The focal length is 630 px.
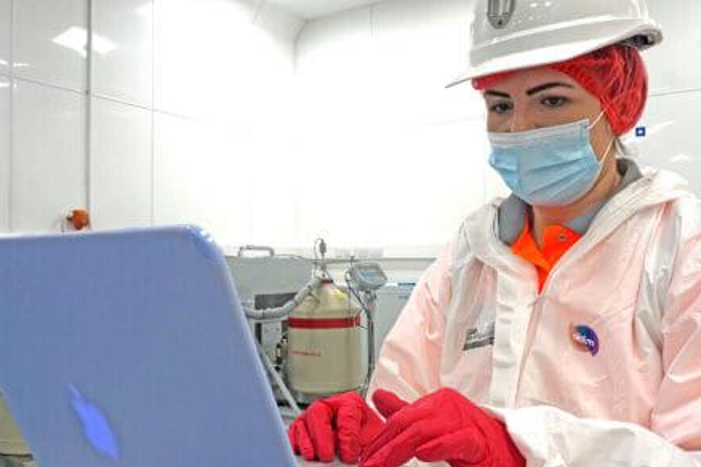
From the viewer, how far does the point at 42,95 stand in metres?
3.79

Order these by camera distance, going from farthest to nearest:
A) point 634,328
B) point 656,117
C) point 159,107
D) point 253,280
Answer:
point 159,107 → point 656,117 → point 253,280 → point 634,328

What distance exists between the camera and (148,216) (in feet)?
14.1

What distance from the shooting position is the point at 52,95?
384cm

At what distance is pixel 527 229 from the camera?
3.91 feet

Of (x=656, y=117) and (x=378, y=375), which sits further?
(x=656, y=117)

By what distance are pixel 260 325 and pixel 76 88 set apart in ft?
7.25

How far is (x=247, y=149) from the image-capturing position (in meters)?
5.04

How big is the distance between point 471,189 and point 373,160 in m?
0.88

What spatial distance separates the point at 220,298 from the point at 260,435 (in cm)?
8

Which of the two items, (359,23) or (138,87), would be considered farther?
(359,23)

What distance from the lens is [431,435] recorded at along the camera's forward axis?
2.19 ft

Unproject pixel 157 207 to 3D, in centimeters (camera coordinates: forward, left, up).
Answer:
(438, 132, 18)

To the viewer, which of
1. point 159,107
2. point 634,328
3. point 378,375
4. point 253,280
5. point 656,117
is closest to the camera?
point 634,328

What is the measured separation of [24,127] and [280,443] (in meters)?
3.92

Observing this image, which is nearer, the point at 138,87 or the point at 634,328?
the point at 634,328

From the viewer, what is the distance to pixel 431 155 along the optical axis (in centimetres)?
467

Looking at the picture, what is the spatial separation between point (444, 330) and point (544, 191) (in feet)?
1.09

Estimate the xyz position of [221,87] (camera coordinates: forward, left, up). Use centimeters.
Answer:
(485, 97, 110)

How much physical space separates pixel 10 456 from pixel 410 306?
1.69 meters

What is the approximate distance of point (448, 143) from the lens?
4584 mm

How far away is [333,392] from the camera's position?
9.47 ft

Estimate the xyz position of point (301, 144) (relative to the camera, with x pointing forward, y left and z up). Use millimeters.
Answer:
(5412, 411, 750)
